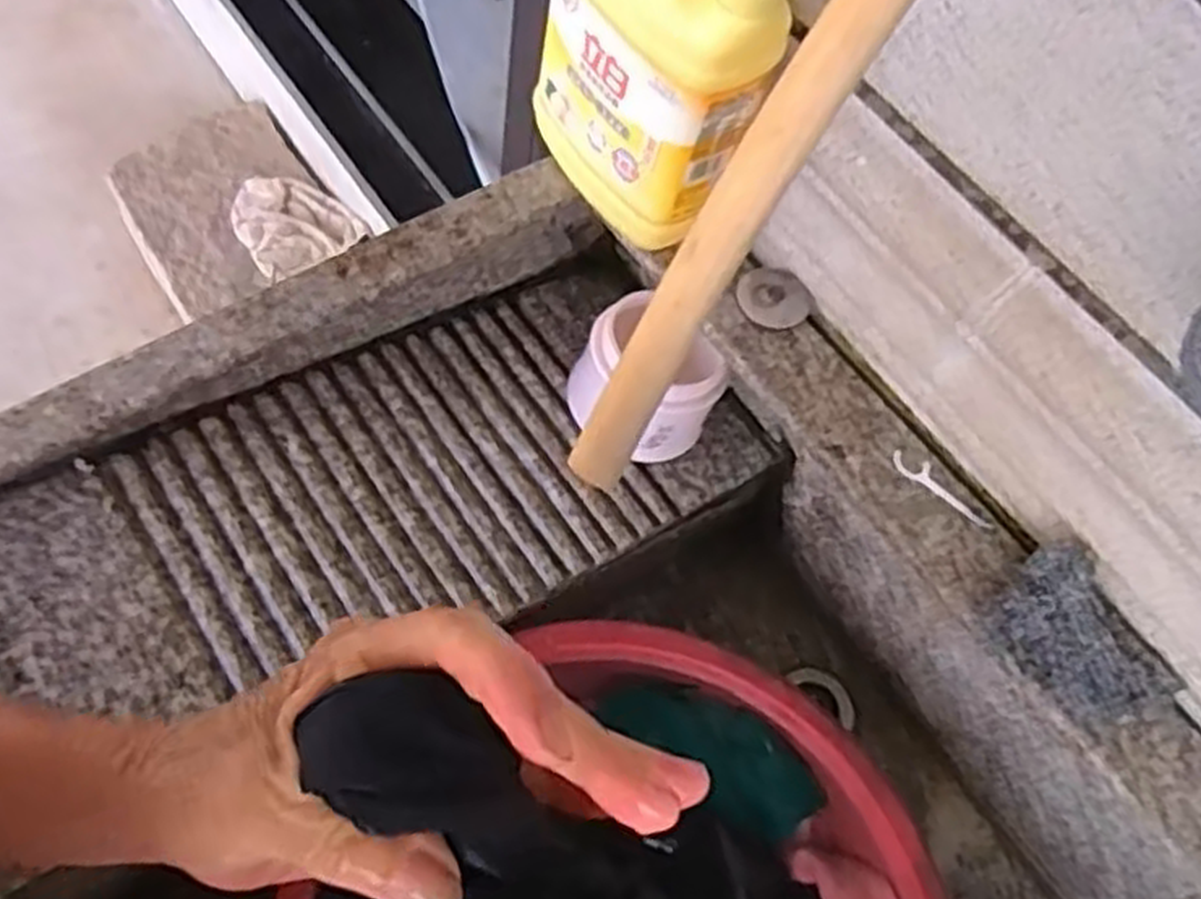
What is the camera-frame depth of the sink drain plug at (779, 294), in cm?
64.4
